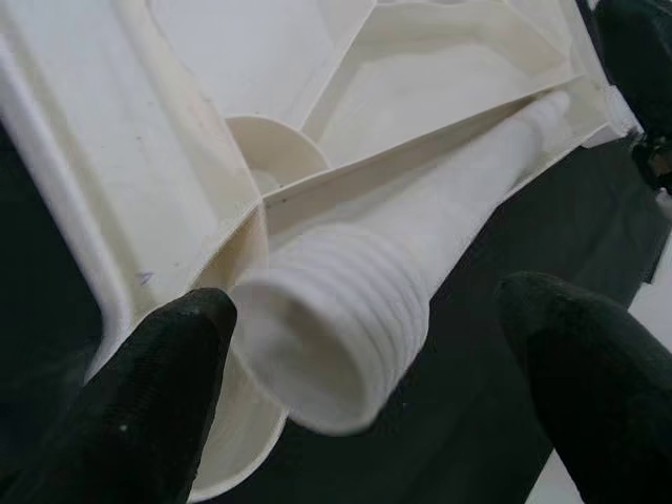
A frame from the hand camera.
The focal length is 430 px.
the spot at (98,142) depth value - 10.7 centimeters
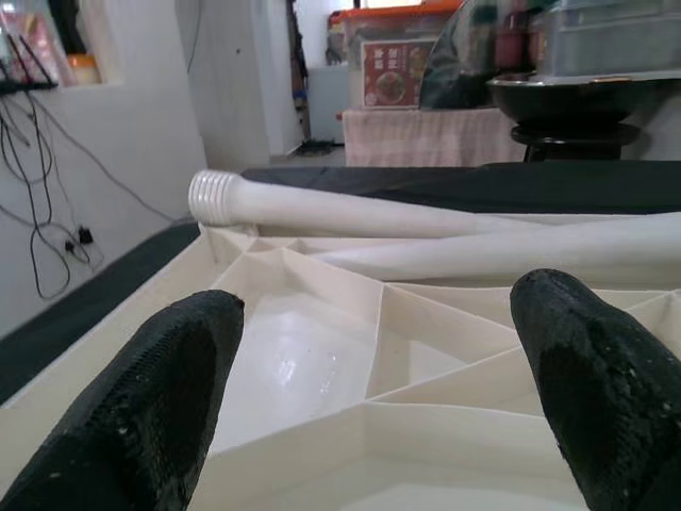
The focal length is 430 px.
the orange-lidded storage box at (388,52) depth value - 111.8 centimeters
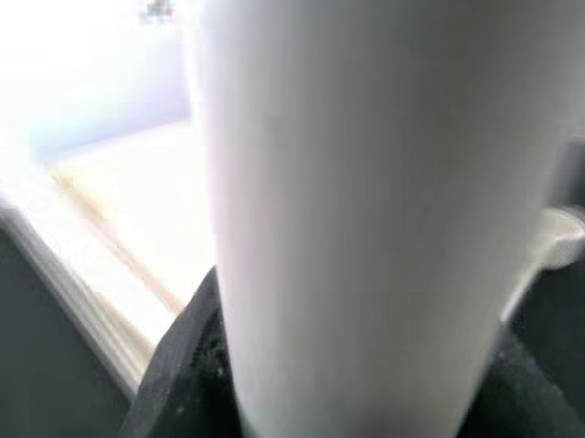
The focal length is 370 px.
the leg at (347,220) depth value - 5.5 centimeters
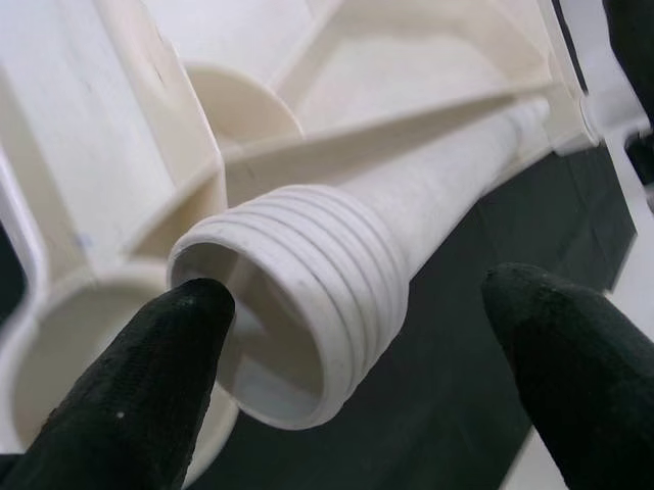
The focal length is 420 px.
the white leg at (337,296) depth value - 8.5 centimeters
